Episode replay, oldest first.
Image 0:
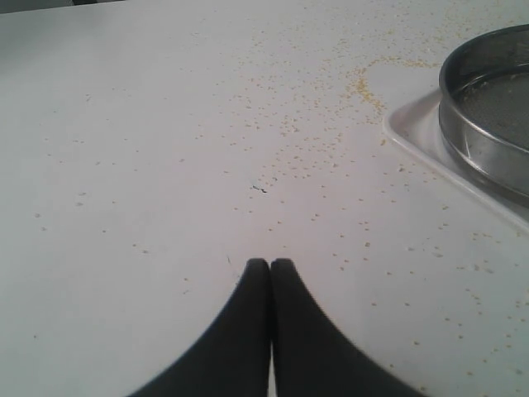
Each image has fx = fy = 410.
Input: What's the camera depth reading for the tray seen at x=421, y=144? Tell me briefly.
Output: Estimated at 0.338 metres.
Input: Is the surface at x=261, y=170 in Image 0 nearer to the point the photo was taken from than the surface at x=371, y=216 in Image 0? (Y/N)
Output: N.
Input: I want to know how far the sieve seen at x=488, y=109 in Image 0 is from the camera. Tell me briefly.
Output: It's about 0.348 metres away.
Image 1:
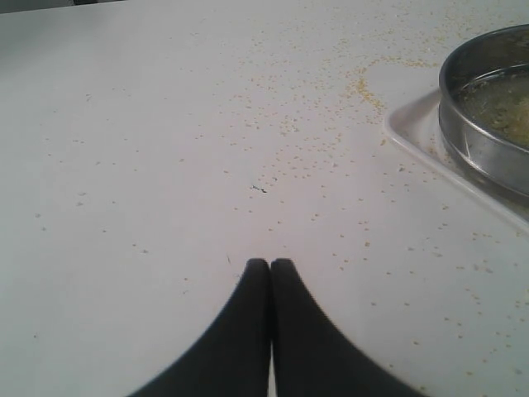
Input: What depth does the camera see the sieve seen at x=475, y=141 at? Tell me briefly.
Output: I'd say 0.275 metres.
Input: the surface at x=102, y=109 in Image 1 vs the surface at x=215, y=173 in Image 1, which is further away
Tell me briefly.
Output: My answer is the surface at x=102, y=109 in Image 1.
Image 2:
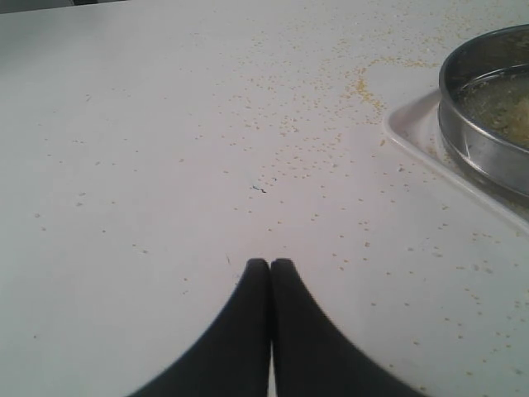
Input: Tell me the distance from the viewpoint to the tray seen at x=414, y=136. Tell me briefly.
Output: The depth is 0.346 metres.
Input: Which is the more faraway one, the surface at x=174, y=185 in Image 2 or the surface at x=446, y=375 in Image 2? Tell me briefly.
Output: That's the surface at x=174, y=185 in Image 2.
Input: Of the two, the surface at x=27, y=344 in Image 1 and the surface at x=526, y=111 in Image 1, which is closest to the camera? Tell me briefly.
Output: The surface at x=27, y=344 in Image 1 is the nearer one.
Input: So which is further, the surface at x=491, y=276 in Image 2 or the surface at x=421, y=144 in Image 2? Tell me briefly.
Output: The surface at x=421, y=144 in Image 2 is further away.
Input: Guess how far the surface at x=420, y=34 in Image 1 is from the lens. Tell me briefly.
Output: Close to 0.482 metres.
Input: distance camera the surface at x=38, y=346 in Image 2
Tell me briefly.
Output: Looks like 0.249 metres.
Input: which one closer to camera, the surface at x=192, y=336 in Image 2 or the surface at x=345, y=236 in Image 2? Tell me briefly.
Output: The surface at x=192, y=336 in Image 2 is closer.
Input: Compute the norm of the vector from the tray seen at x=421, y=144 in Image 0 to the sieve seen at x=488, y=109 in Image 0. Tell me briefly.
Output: About 0.068 metres.
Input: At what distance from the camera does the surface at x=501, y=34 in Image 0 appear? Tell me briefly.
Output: About 0.360 metres.
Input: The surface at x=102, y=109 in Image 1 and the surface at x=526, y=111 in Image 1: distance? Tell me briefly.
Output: They're about 0.399 metres apart.
